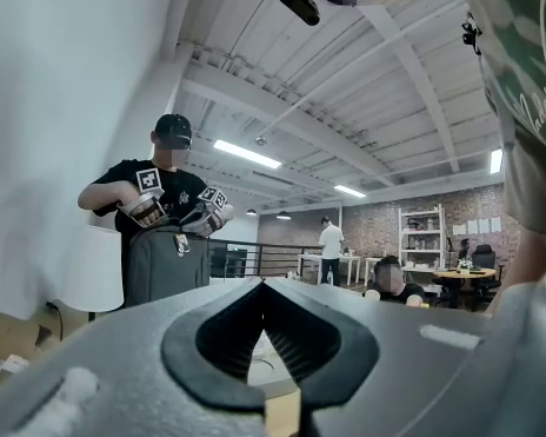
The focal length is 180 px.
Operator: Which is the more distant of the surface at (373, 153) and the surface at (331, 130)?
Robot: The surface at (373, 153) is further away.
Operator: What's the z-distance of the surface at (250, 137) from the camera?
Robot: Roughly 10.4 feet from the viewpoint.
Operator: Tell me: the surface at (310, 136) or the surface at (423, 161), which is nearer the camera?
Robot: The surface at (310, 136) is the nearer one.
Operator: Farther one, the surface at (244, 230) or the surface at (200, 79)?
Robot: The surface at (244, 230), I'd say.
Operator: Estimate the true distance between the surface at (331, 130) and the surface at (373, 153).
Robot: 4.4 feet
